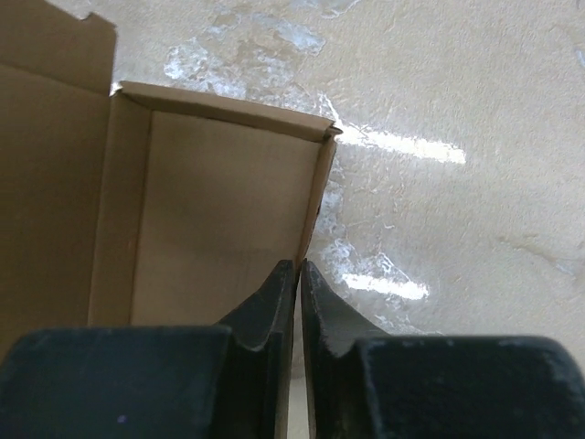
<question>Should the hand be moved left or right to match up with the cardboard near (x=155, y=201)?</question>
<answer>left</answer>
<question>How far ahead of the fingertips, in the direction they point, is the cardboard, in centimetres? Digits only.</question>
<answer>2.6</answer>
